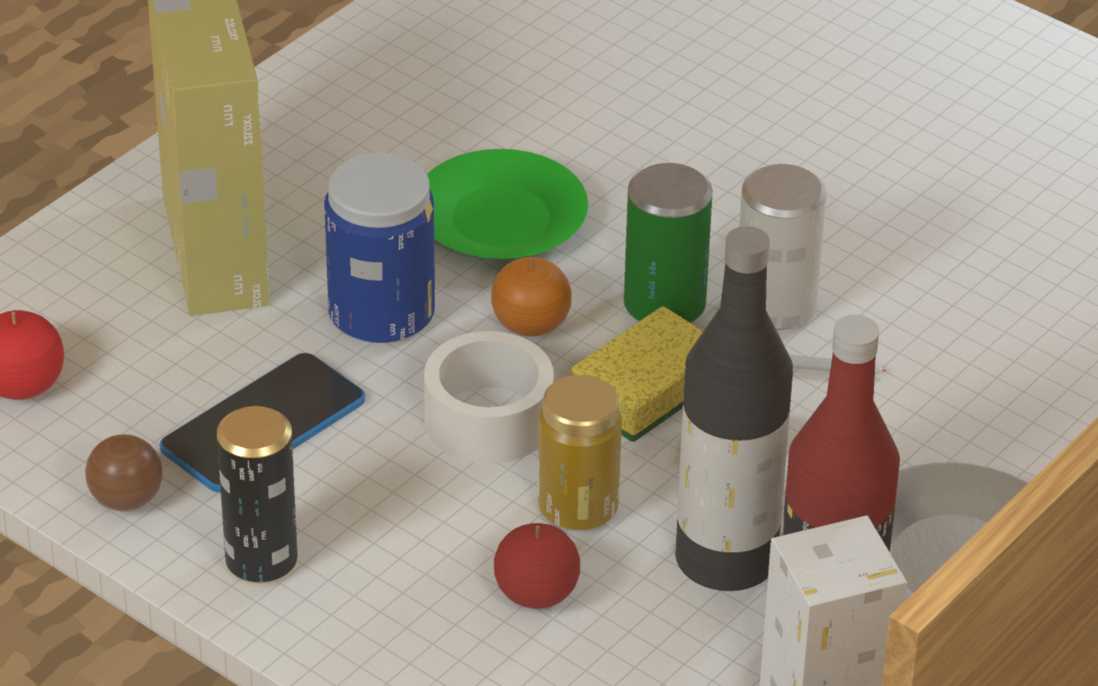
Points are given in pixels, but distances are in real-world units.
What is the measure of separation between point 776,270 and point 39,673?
4.156 feet

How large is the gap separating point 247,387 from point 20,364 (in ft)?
0.576

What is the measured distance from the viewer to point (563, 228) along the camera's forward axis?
281.4cm

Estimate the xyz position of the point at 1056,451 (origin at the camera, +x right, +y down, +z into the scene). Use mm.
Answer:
(388, 83, 2641)

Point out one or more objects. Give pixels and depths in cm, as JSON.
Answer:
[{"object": "can", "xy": [257, 494], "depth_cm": 245.7}, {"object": "phone", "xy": [279, 389], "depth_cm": 266.9}]

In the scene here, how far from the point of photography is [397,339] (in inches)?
106.97

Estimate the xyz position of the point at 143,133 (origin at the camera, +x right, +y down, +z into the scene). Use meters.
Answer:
(-0.512, -0.265, 4.362)

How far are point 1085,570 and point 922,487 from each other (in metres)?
0.478

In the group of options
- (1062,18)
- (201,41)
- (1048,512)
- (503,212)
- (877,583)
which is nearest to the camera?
(1048,512)

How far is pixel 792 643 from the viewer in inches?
90.79

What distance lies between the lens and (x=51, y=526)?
100.91 inches

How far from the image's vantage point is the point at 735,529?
2.481m

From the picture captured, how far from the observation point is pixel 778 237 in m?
2.676

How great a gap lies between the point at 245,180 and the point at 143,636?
114.2cm

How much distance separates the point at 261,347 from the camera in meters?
2.718

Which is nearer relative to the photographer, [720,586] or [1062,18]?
[720,586]

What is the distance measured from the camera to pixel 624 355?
8.739 feet

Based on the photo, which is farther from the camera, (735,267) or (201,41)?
(201,41)
